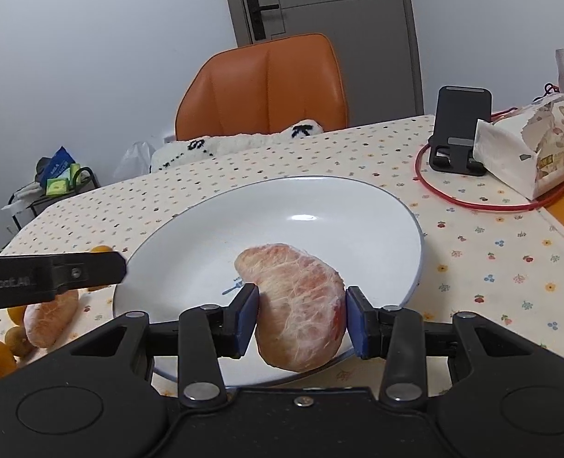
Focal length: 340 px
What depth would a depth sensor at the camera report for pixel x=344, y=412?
approx. 5.4 cm

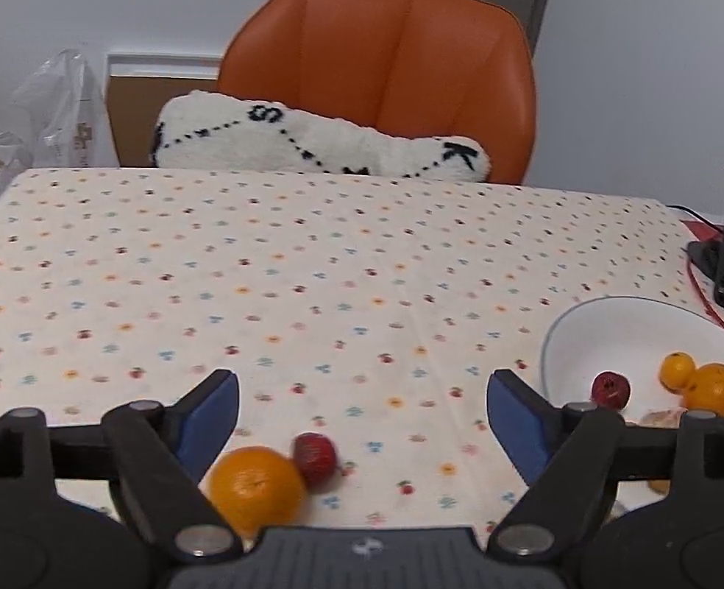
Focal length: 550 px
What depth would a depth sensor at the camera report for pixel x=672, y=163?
approx. 114.4 cm

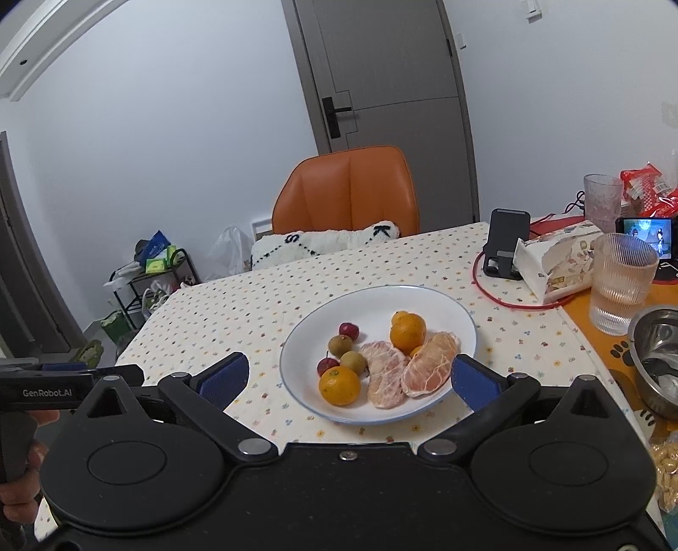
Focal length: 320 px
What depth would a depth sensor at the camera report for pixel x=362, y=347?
approx. 35.0 cm

